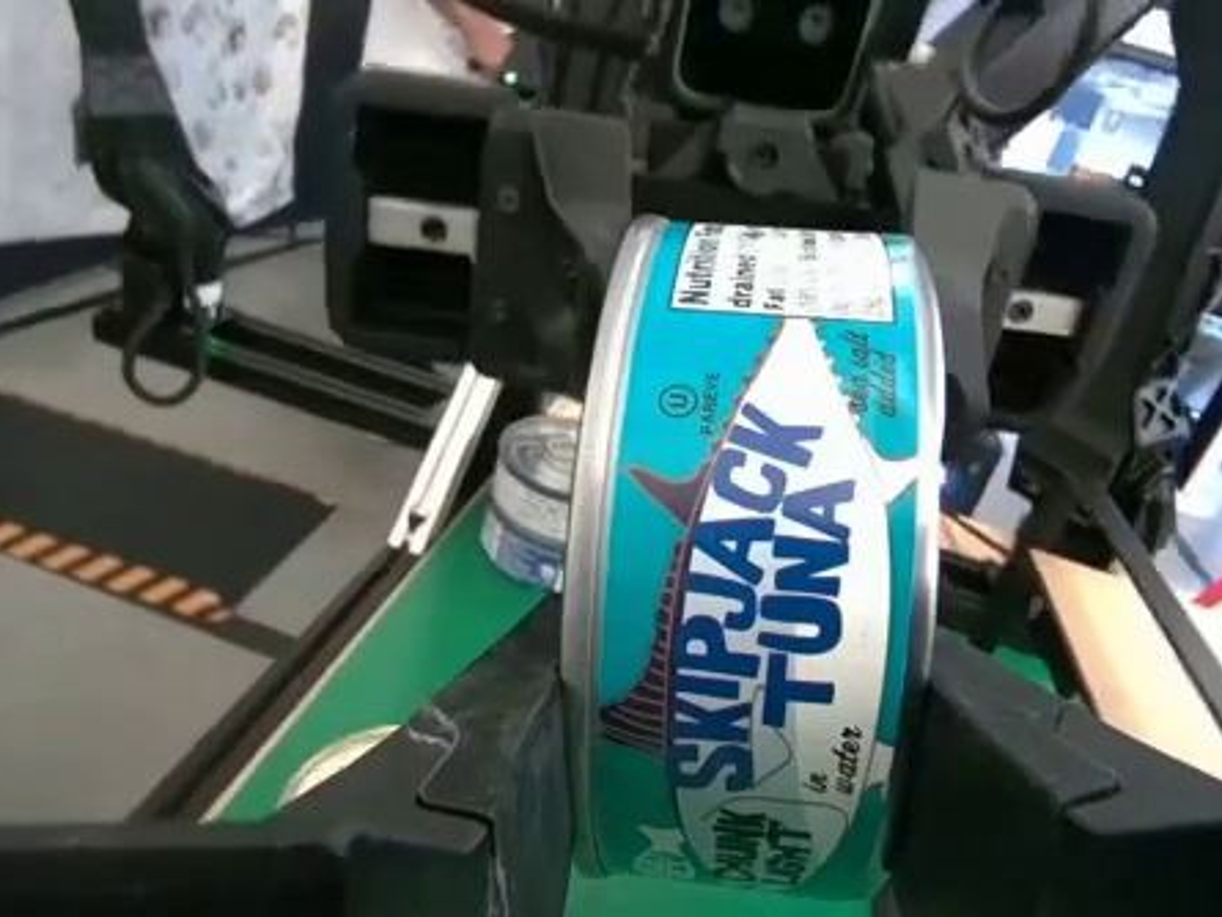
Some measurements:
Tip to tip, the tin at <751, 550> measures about 6.9 cm.
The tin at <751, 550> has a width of 3.3 cm.
